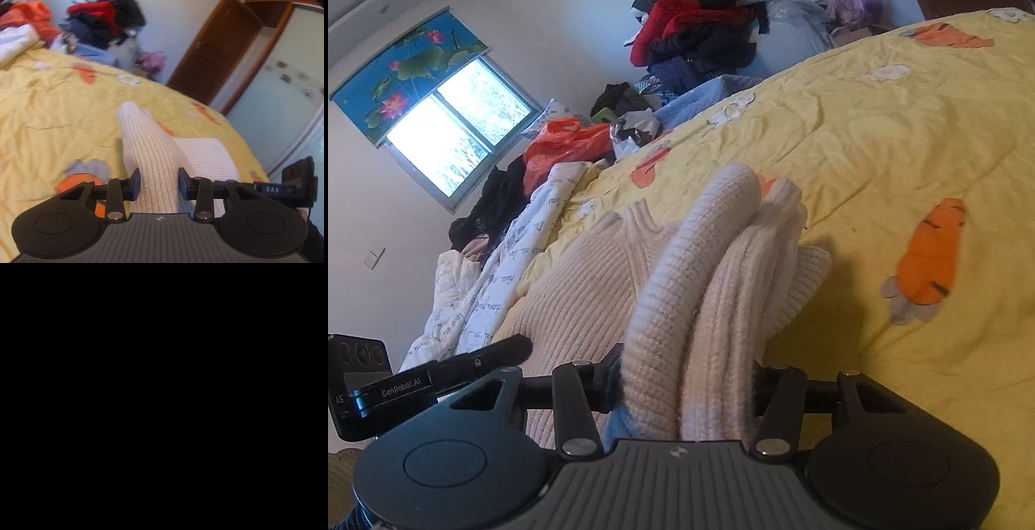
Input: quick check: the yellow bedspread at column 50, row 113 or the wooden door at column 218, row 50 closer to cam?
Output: The yellow bedspread is closer to the camera.
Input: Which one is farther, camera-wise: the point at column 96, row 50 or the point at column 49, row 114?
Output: The point at column 96, row 50, by depth.
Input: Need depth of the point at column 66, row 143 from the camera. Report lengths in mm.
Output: I'd estimate 229 mm.
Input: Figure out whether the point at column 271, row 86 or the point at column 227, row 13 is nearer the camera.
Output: The point at column 271, row 86, it seems.
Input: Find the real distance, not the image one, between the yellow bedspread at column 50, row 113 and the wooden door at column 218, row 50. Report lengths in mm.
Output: About 2480 mm, straight-line.
